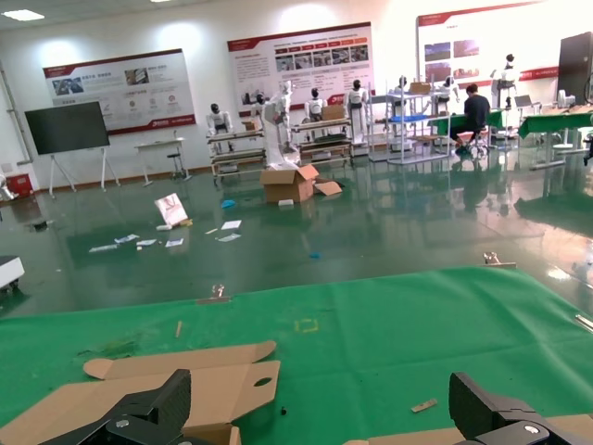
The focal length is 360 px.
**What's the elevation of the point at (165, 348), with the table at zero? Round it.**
Its height is 0 inches.

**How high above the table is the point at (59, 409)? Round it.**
It's 1 inch up.

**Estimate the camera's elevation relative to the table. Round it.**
The camera is at 14 inches.

